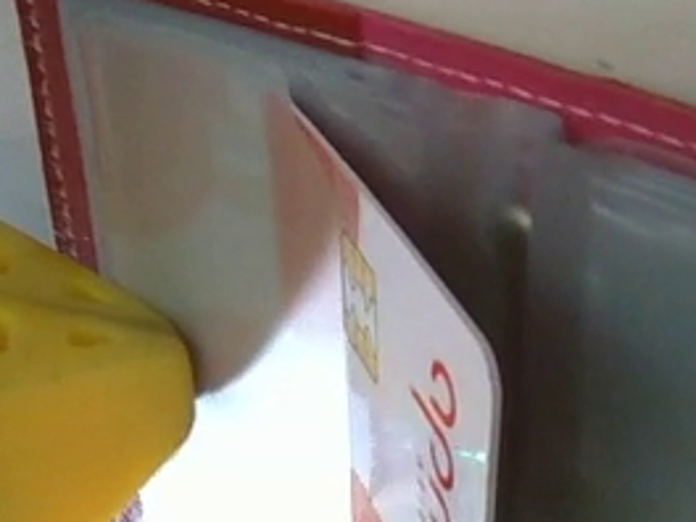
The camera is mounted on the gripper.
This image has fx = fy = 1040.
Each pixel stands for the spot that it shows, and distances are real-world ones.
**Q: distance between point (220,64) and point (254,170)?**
Point (254,170) lies at a distance from point (220,64) of about 12 mm.

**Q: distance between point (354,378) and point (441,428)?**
Point (441,428) lies at a distance from point (354,378) of about 23 mm.

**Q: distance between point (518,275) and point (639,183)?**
Point (639,183) lies at a distance from point (518,275) of about 17 mm.

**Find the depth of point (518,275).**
The distance between the lens and point (518,275) is 95 mm.

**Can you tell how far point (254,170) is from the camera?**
Relative to the camera, point (254,170) sits at a depth of 117 mm.

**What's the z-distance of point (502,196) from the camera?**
The camera is separated from point (502,196) by 93 mm.

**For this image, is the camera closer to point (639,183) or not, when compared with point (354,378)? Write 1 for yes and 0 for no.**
1

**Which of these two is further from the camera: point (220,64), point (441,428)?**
From the camera's viewpoint, the farther of point (220,64) and point (441,428) is point (220,64).

